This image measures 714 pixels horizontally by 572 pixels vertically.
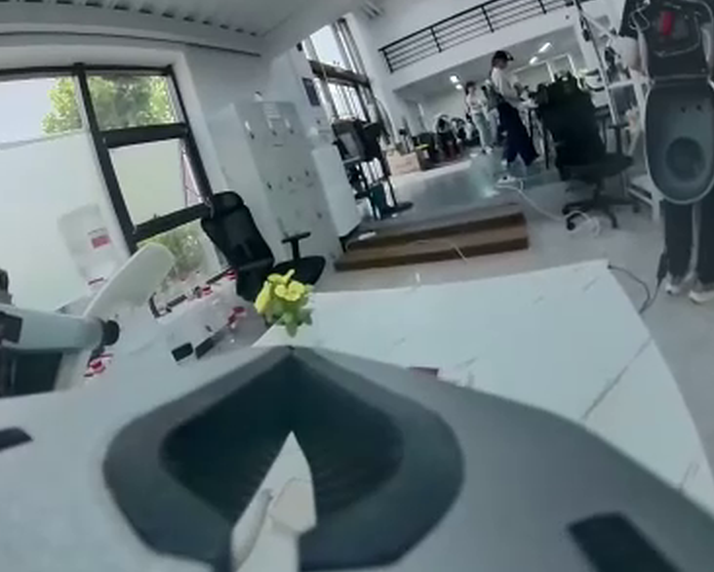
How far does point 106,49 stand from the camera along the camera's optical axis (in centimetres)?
128.5

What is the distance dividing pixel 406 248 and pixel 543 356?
247.1cm

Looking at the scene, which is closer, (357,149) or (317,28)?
(317,28)

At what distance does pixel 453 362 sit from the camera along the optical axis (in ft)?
1.494

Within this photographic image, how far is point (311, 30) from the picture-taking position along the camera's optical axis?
244.9 cm

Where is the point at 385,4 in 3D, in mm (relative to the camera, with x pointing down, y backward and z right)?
(-4939, -3847, 763)

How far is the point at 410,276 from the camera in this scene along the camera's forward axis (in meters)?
2.557

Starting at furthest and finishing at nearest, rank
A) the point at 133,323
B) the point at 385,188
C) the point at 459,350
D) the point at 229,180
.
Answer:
1. the point at 385,188
2. the point at 229,180
3. the point at 133,323
4. the point at 459,350

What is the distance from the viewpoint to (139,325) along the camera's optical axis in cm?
150.1

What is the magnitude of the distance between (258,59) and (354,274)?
2.842 meters

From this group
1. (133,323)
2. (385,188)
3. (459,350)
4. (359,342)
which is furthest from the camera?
(385,188)

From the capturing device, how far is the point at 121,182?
185.8 cm

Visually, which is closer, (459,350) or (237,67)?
(459,350)

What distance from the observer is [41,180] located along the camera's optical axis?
1294mm

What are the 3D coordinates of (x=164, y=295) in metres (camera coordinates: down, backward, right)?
(0.159, -2.292, -1.656)

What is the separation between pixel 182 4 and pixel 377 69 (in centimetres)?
357.4

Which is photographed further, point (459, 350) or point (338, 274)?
point (338, 274)

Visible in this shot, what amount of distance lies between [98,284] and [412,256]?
7.961 ft

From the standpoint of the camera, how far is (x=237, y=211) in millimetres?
2036

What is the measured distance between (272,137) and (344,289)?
1.544m

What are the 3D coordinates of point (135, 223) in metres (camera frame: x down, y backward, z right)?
(-0.439, -2.007, -1.838)

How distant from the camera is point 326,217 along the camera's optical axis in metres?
3.023

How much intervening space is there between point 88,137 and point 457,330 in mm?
2700
